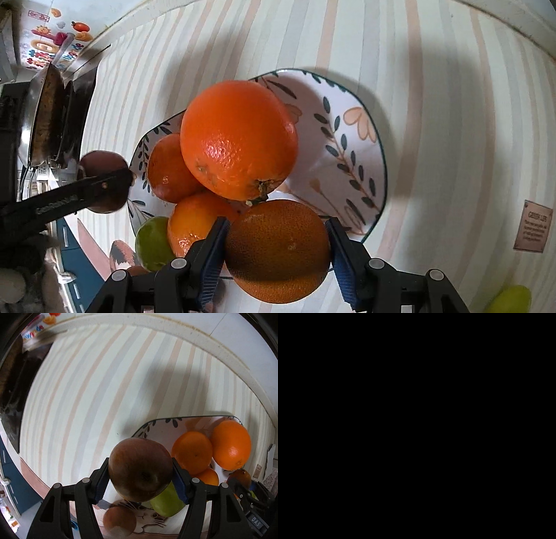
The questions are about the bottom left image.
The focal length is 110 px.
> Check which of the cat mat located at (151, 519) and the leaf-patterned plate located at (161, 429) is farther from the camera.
cat mat
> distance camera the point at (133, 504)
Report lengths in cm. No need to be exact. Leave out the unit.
18
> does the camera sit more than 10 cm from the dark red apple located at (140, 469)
no
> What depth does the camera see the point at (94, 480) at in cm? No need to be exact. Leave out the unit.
8
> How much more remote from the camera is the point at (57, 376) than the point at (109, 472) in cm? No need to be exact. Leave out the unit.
8
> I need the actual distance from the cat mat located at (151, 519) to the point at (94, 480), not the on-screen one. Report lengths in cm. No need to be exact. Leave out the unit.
20
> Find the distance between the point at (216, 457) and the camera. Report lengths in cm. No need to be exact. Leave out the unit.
13
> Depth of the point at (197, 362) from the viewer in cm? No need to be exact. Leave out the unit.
17
